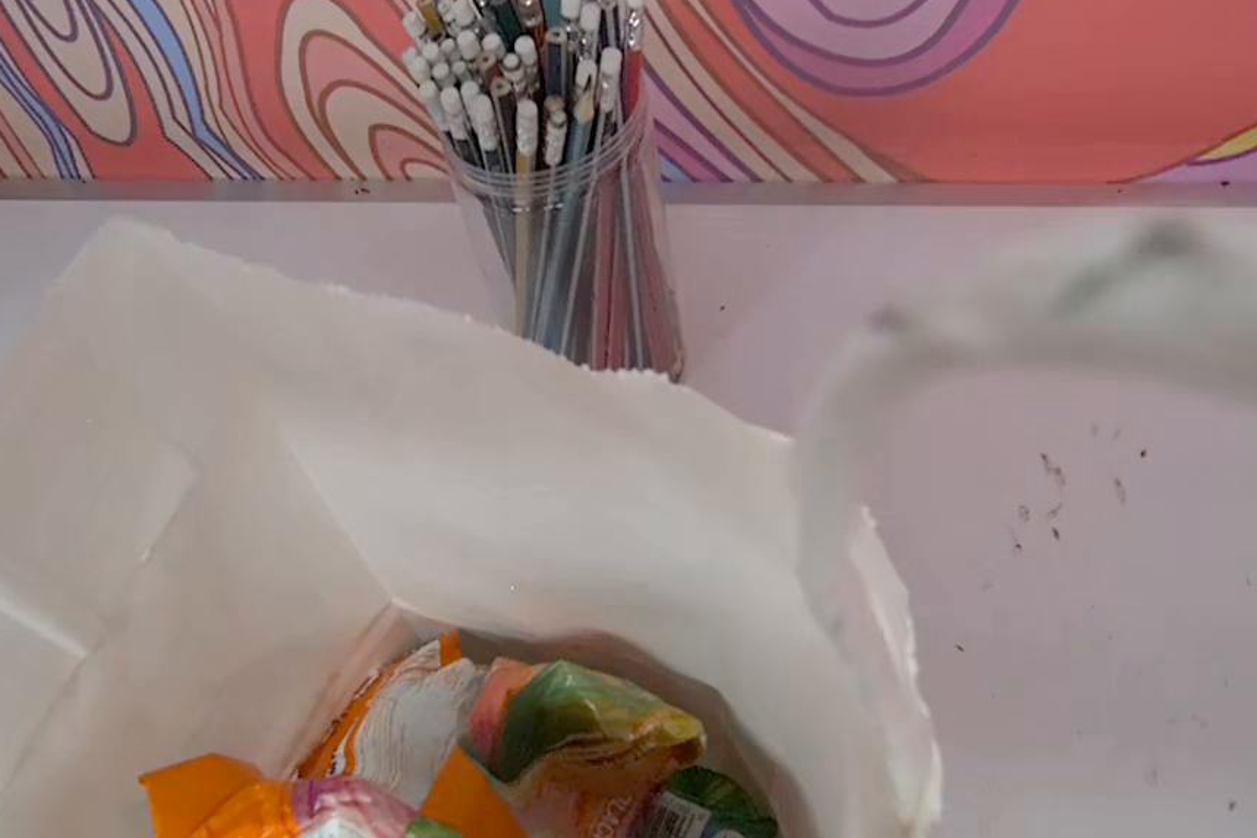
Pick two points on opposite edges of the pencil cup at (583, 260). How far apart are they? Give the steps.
Actual size ≈ 7.6 cm
Opposite edges: (495, 285), (664, 238)
Apparent size = √((664 - 495)² + (285 - 238)²) = 175 px
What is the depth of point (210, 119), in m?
0.639
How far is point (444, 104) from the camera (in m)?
0.346
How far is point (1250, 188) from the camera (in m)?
0.506
